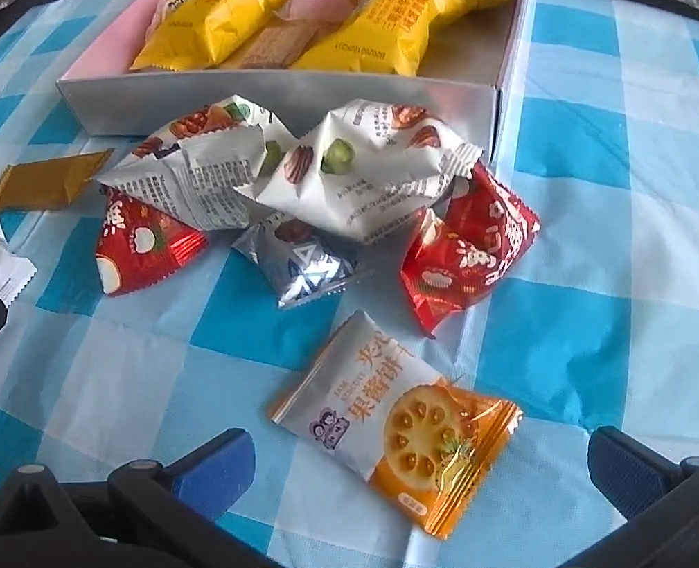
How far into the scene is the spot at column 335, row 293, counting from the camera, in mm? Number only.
200
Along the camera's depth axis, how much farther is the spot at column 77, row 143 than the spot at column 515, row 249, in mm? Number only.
124
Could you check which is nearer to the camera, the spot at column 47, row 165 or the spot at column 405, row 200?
spot at column 405, row 200
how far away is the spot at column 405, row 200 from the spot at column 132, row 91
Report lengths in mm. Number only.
171
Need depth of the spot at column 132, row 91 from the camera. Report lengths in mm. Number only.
245
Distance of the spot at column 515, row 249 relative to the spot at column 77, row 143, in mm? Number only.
283
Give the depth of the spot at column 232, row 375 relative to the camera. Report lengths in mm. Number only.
190
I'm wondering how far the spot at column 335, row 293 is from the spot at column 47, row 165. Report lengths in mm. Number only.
219
